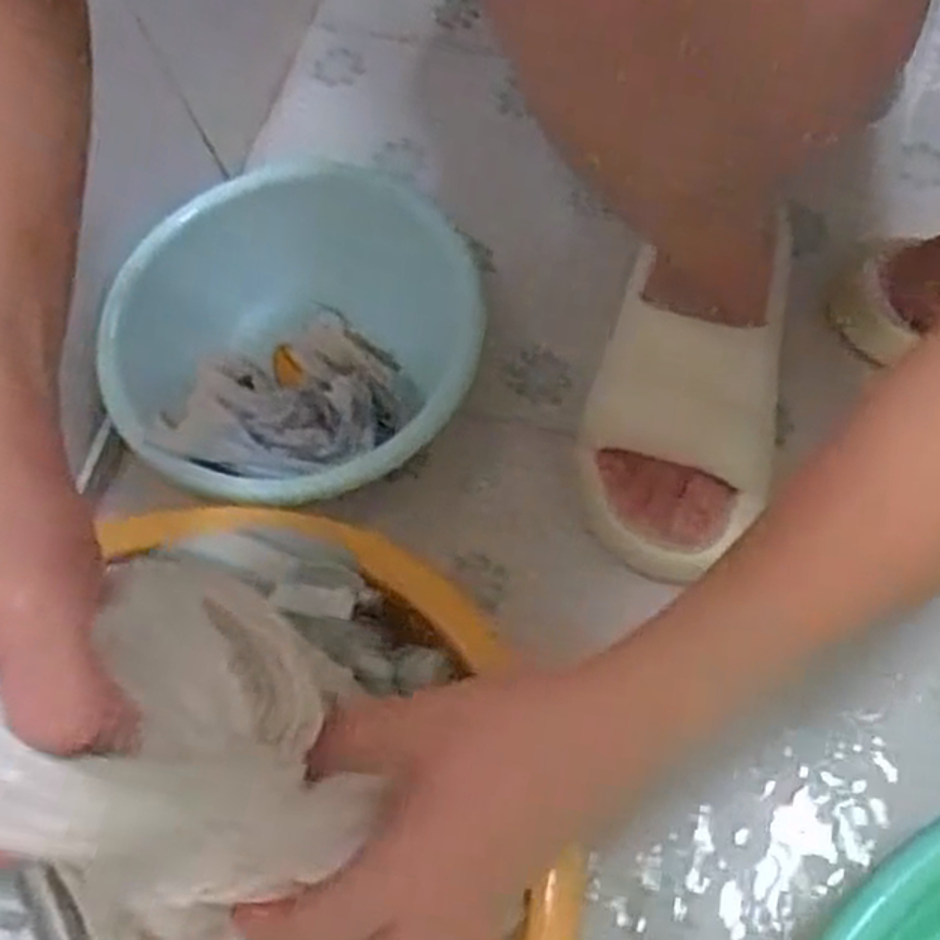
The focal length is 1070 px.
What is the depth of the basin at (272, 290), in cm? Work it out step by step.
Edges: (95, 338), (485, 335)
Actual span ≈ 25.1 cm
Span in pixels = √((485 − 95)² + (338 − 335)²) = 390 px
Distance = focal length × actual span / span in pixels = 1070 × 25.1 / 390 = 68.9 cm
